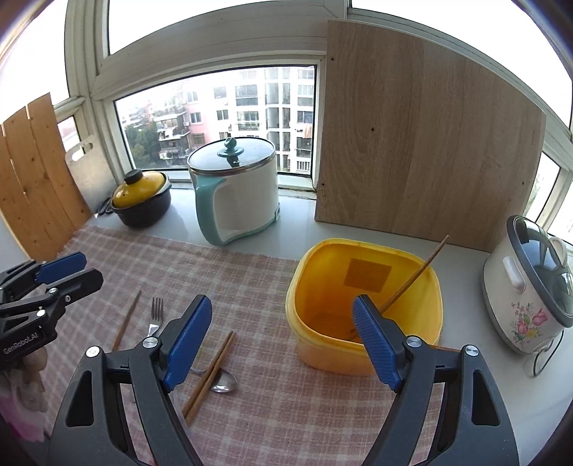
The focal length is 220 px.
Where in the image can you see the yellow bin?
(333,355)

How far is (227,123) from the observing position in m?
0.498

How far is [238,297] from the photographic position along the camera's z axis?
0.333 meters

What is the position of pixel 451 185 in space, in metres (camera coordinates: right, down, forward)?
(0.339, -0.107, 0.338)

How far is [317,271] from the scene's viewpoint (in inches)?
9.23

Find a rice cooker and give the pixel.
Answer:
(530, 287)

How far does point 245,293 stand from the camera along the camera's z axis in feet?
1.111

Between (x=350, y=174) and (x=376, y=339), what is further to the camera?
(x=350, y=174)

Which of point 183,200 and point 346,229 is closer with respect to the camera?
point 346,229

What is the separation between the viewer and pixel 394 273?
227 mm

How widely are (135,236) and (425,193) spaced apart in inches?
25.13

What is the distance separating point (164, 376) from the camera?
58mm

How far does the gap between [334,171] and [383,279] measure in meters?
0.235

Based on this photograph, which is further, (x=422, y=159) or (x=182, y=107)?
(x=182, y=107)

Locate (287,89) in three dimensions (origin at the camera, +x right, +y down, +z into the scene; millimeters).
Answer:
(11, -334, 413)

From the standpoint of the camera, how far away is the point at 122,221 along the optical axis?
0.440 metres

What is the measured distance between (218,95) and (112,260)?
1.509 feet

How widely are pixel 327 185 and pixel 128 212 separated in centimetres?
43.6

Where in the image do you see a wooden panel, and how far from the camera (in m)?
(423, 143), 0.316 m

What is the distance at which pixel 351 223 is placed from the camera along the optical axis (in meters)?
0.448
